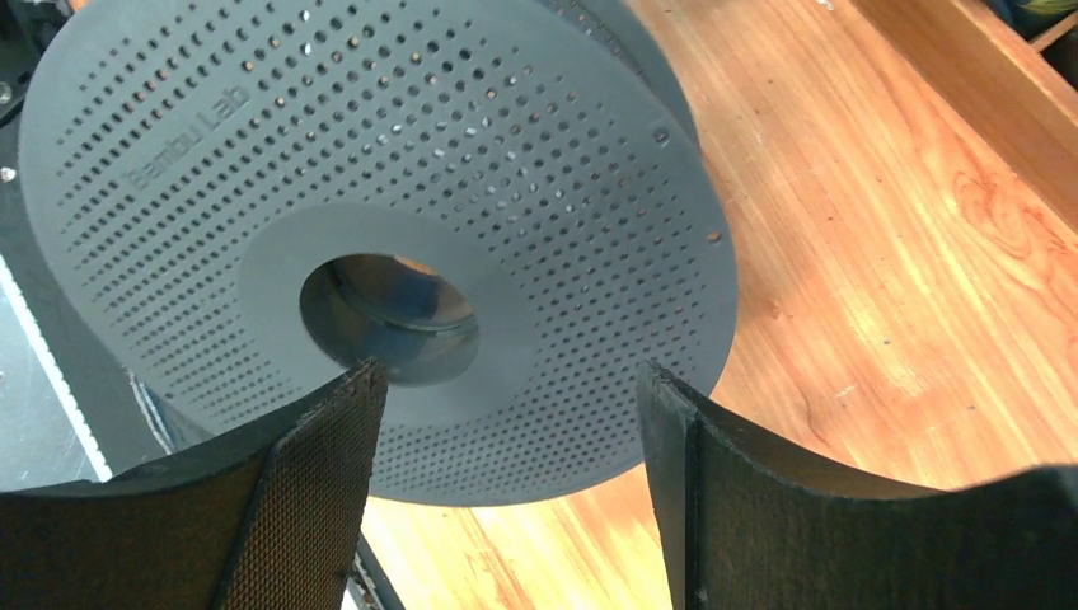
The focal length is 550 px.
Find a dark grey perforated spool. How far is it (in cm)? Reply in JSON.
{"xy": [429, 132], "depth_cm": 12.0}
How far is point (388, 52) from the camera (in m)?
0.112
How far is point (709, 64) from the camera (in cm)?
26.4
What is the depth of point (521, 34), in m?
0.106
